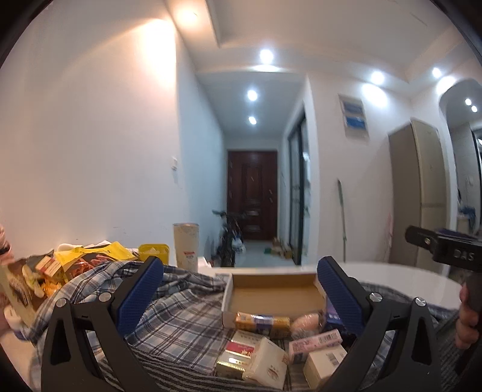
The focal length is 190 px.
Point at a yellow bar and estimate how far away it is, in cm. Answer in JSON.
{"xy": [262, 323], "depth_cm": 24.0}
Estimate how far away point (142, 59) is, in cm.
72.4
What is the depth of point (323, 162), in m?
1.570
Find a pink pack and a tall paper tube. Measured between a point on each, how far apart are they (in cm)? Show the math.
Pink pack: pixel (314, 342), depth ≈ 17.7 cm
Tall paper tube: pixel (186, 246), depth ≈ 52.5 cm
Difference in the image plane ≈ 26.4 cm
Depth difference = 52.5 - 17.7 = 34.8 cm
Total distance = √(difference in the image plane² + depth difference²) = √(26.4² + 34.8²) = 43.7 cm
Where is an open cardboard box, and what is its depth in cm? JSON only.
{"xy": [272, 291], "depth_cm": 43.0}
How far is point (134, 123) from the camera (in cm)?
82.7
